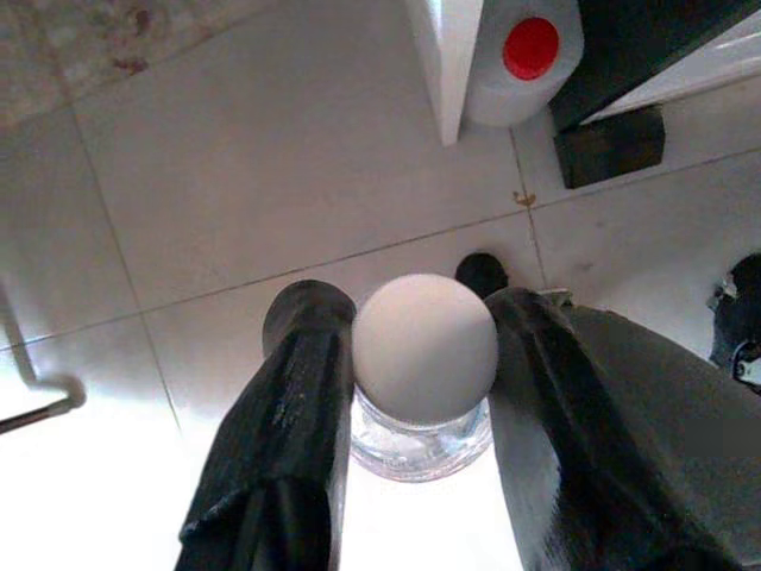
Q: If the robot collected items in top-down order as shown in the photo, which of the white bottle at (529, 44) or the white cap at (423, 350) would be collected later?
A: the white cap
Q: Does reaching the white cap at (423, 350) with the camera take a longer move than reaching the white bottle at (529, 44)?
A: no
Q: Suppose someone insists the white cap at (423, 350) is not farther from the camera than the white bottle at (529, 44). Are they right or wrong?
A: right
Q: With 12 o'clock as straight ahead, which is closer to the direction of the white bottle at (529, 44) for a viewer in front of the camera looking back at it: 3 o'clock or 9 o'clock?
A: 9 o'clock
